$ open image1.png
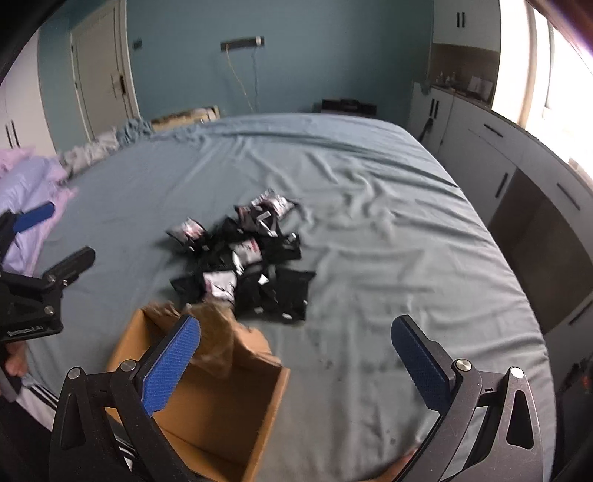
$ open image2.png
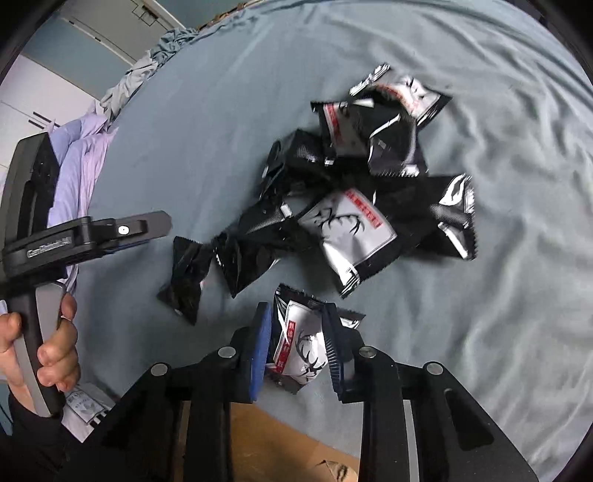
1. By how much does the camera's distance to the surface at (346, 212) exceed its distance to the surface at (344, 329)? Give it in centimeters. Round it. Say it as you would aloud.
Four centimetres
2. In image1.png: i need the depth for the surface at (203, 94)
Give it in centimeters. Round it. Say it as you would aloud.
One hundred forty-six centimetres
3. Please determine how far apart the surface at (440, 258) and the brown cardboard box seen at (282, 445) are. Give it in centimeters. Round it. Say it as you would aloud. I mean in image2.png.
Eighteen centimetres
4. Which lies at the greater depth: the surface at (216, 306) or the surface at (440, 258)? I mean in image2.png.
The surface at (216, 306)
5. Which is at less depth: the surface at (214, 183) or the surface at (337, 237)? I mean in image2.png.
The surface at (337, 237)
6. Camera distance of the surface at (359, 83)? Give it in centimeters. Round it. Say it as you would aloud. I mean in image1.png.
One hundred thirty-nine centimetres
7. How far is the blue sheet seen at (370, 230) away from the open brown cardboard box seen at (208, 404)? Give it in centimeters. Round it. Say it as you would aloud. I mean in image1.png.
Thirty-six centimetres
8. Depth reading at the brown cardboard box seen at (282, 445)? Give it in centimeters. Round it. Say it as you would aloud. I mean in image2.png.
Thirteen centimetres
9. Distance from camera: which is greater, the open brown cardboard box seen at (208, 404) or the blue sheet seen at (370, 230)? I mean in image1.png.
The blue sheet
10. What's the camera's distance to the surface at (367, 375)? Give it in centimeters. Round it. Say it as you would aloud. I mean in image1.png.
Twenty-three centimetres
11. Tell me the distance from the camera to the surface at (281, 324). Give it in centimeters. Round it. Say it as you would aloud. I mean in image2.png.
Thirteen centimetres
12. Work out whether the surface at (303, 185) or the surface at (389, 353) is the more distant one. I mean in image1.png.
The surface at (303, 185)
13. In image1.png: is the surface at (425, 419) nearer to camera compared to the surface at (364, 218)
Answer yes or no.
Yes
